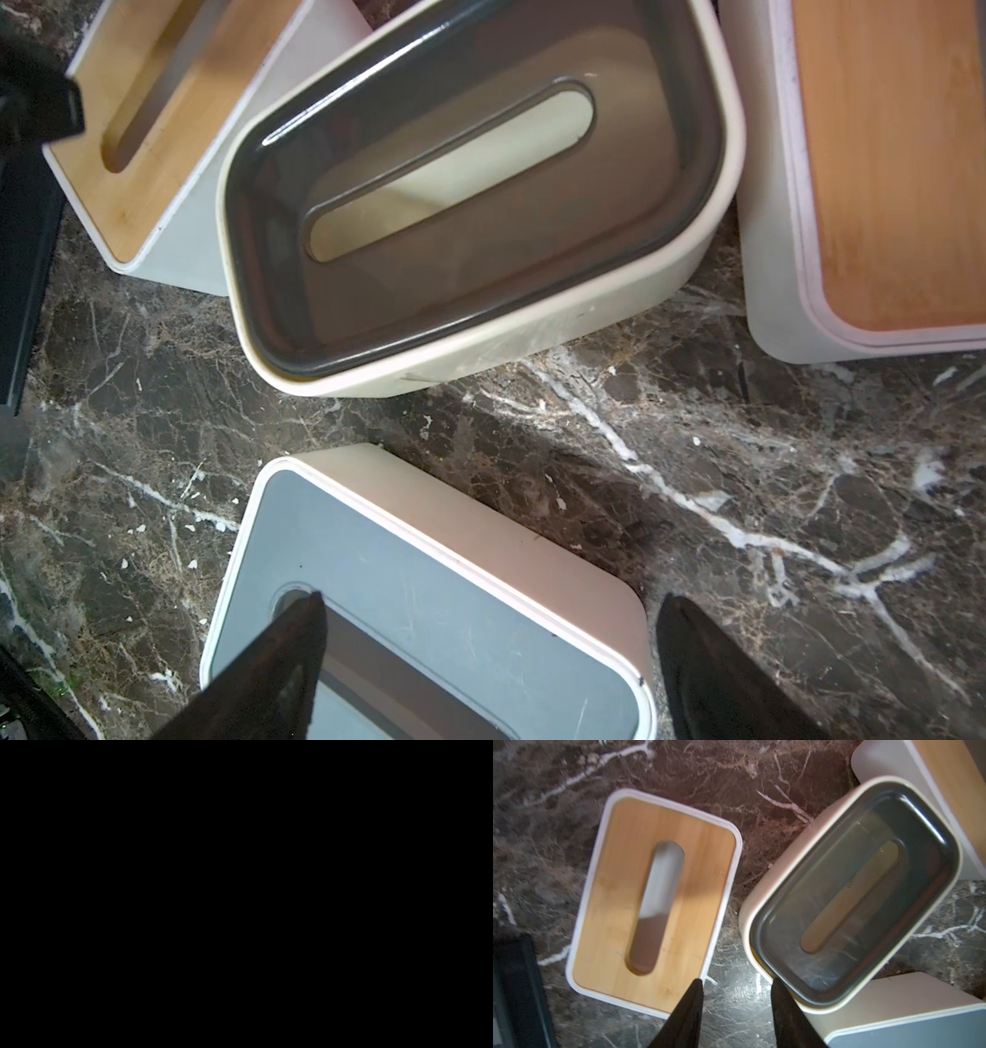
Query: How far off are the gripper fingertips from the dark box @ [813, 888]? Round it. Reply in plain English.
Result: Approximately 10 centimetres.
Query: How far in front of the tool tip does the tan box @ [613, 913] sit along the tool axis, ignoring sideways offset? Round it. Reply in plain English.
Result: It's 7 centimetres.
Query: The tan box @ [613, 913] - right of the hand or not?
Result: No
